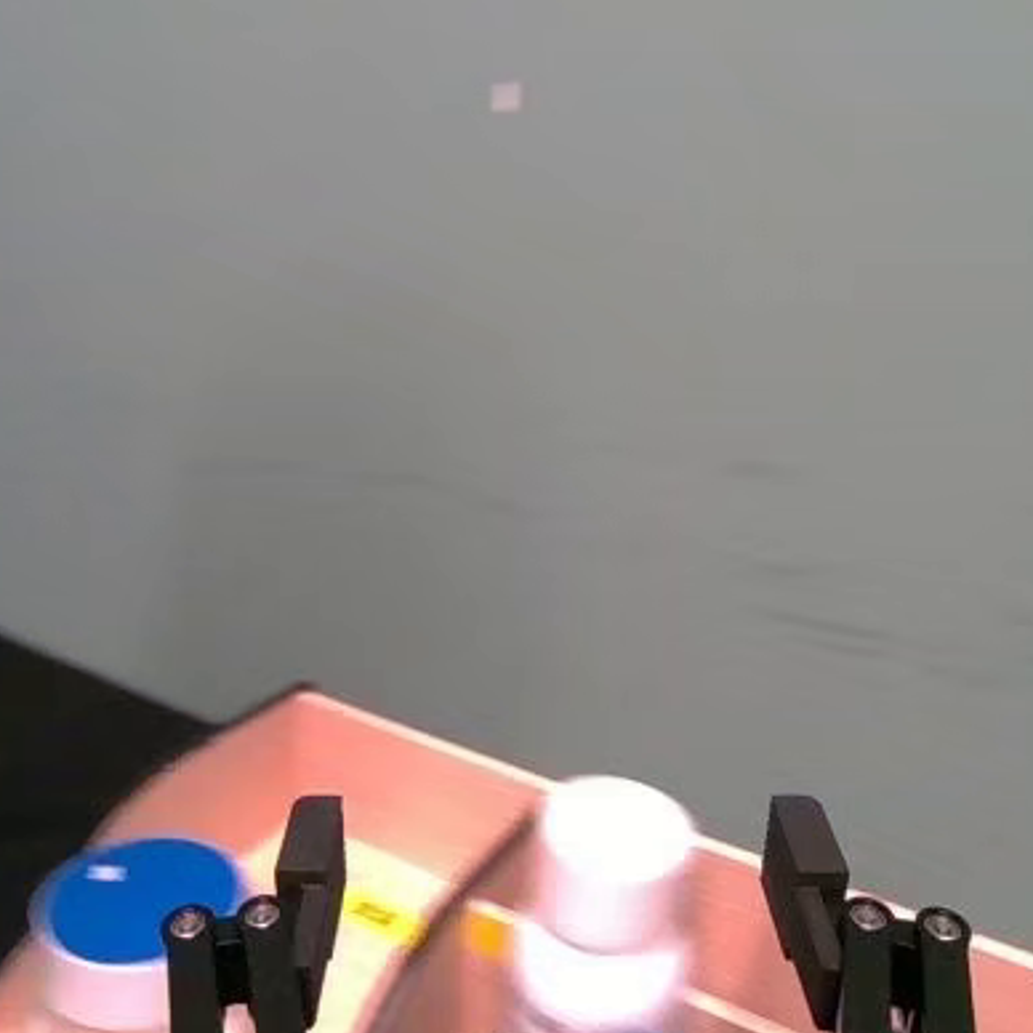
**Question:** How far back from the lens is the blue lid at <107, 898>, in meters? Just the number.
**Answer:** 0.270

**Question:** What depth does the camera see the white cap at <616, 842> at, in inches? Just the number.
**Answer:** 9.3

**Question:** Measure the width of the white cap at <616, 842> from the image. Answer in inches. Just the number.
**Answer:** 1.3

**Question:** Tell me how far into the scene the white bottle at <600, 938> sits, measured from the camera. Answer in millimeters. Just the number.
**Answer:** 232

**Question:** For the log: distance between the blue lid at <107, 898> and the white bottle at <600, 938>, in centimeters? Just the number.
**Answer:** 13.0

